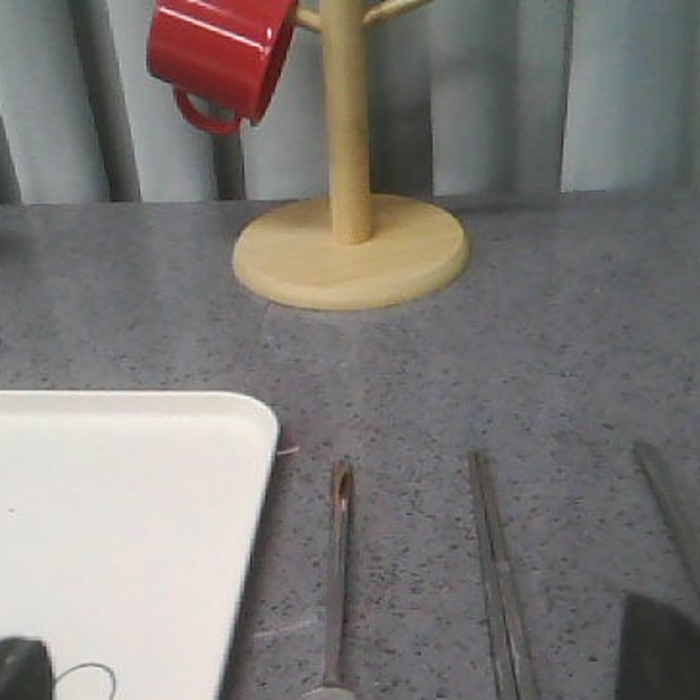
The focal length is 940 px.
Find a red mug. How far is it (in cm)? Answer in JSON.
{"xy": [220, 49], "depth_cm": 50.9}
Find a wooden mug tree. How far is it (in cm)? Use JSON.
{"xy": [349, 250], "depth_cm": 57.9}
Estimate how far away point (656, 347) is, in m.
0.488
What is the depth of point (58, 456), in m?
0.442
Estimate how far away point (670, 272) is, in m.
0.554
